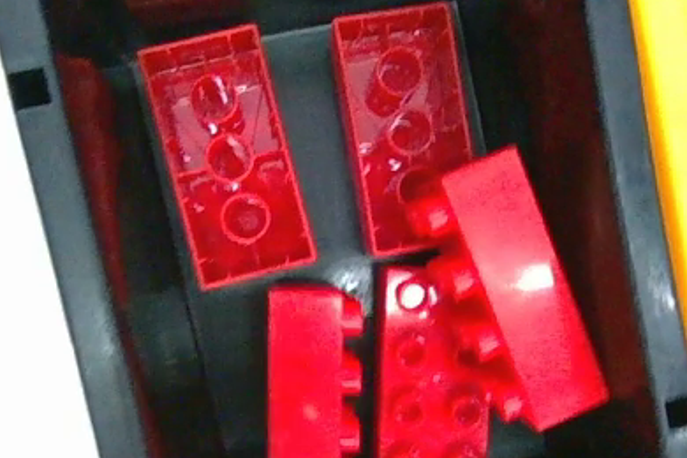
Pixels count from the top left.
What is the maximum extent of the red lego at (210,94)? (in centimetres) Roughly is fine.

approximately 6 cm

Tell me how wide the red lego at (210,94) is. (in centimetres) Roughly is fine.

approximately 3 cm

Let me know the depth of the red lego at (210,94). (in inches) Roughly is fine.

approximately 7 in

